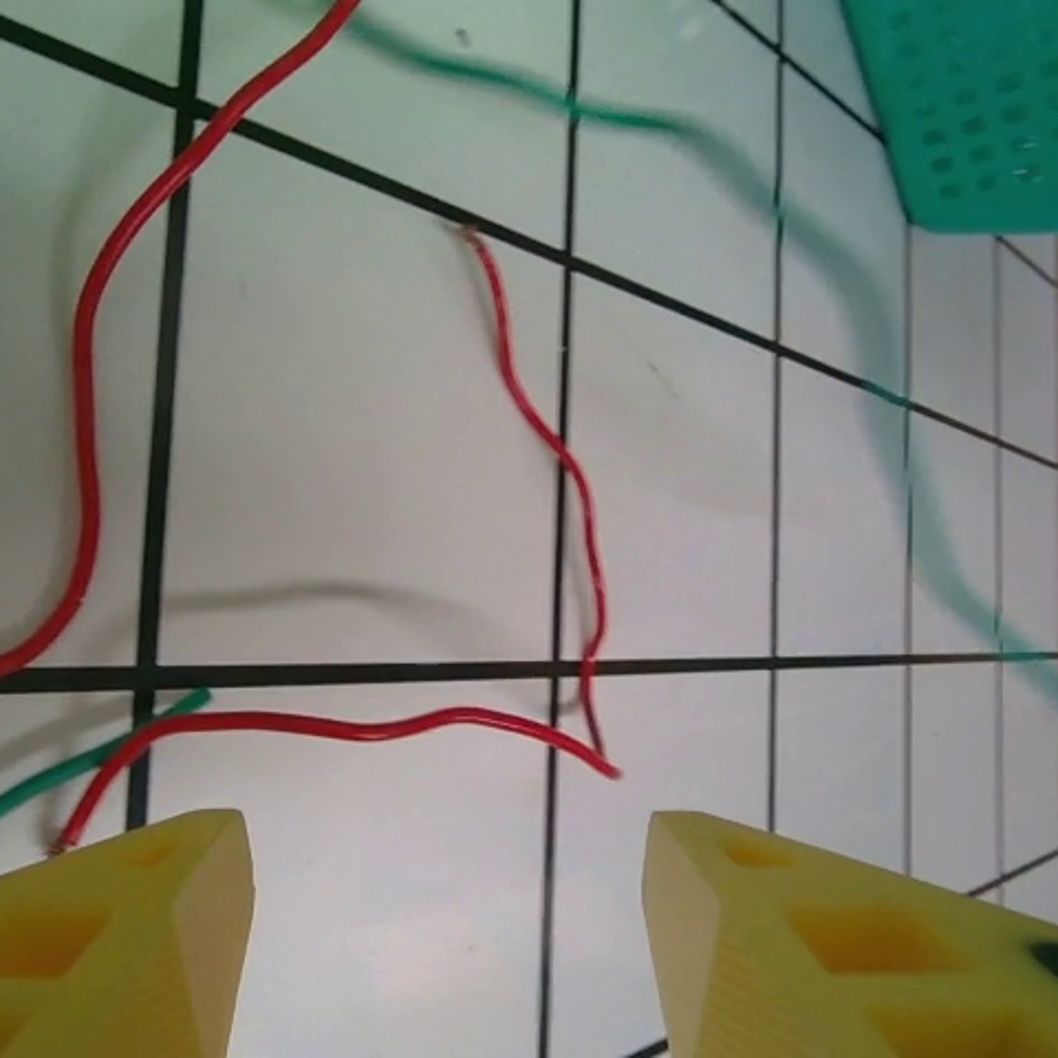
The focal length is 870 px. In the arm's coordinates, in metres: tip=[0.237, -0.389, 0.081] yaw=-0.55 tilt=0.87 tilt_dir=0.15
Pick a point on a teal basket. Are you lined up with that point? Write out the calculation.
Teal basket: pixel (1008, 100)
Going straight down, the gripper lands at: (164, 754)
Error right in the picture ~ 0.266 m
Error up in the picture ~ 0.190 m
Picture right, in the arm's axes = (cos(yaw), sin(yaw)) = (cos(-0.55), sin(-0.55)) = (0.853, -0.523)
Picture up, in the arm's axes = (-sin(yaw), cos(yaw)) = (0.523, 0.853)
Move = error right * picture right + error up * picture up = 0.266 * (0.853, -0.523) + 0.190 * (0.523, 0.853) = (0.326, 0.023) m
Target = tip + move = (0.237, -0.389) + (0.326, 0.023) = (0.563, -0.366) m
Distance to move = sqrt(0.326**2 + 0.023**2) = 0.327 m
Lined up (within 0.02 m)? 0.327 >= 0.02, so no
